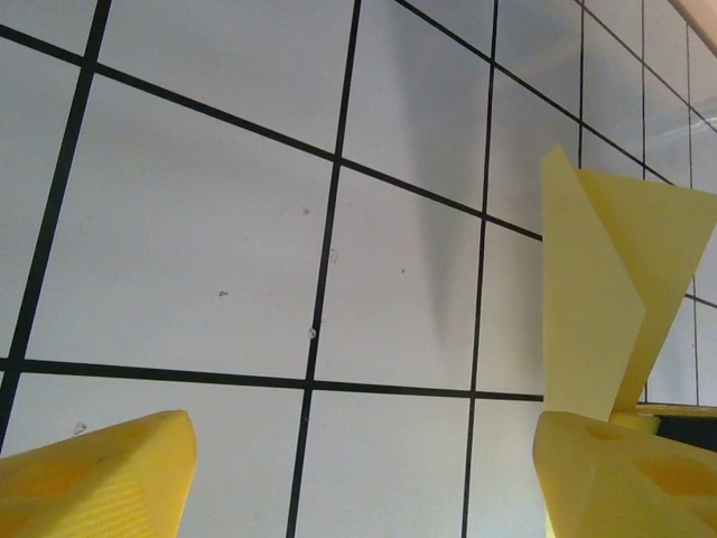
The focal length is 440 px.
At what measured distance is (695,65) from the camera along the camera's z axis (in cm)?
47.1

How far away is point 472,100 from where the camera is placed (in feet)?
0.848

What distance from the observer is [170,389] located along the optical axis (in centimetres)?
15.4

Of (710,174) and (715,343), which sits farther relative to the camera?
(710,174)

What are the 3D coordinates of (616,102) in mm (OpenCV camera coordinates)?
(215, -140, 362)

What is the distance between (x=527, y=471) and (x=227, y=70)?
0.261 meters

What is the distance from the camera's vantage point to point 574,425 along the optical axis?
0.081 metres

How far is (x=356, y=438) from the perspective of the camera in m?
0.194

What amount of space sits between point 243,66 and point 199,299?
0.316ft

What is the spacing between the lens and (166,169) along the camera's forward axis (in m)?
0.159

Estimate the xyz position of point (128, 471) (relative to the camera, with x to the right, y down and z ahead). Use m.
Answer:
(-0.036, 0.031, 0.069)

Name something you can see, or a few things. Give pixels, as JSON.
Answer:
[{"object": "plane", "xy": [612, 280]}]

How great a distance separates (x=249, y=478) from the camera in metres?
0.166

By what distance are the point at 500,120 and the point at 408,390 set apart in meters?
0.174

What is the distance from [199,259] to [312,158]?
0.066 meters

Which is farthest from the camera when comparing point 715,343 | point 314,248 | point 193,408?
point 715,343

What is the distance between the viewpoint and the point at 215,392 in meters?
0.162

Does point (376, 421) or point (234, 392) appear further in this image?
point (376, 421)
